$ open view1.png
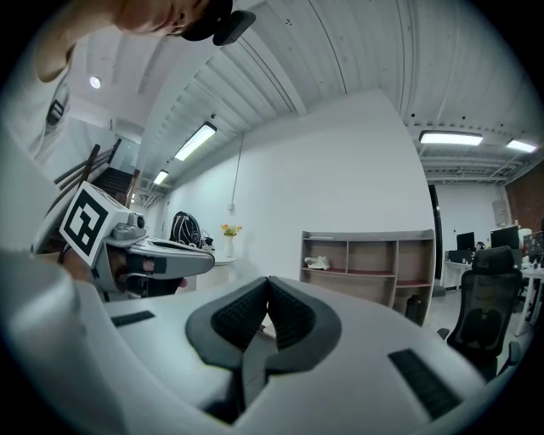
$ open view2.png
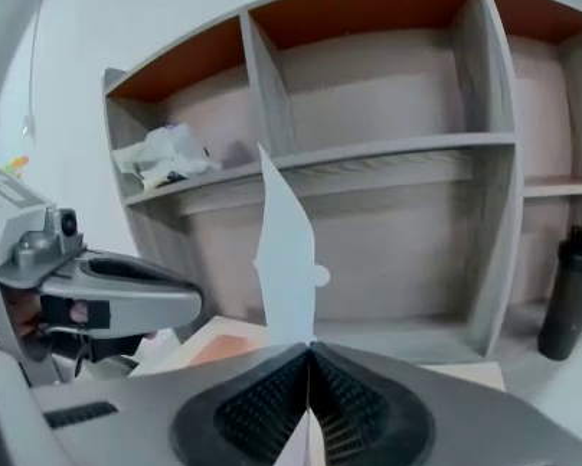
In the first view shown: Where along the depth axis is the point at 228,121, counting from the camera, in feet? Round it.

6 feet.

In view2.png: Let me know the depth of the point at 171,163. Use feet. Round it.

1 foot.

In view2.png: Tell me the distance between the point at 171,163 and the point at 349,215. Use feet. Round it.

1 foot.

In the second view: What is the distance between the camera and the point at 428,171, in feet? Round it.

1 foot.

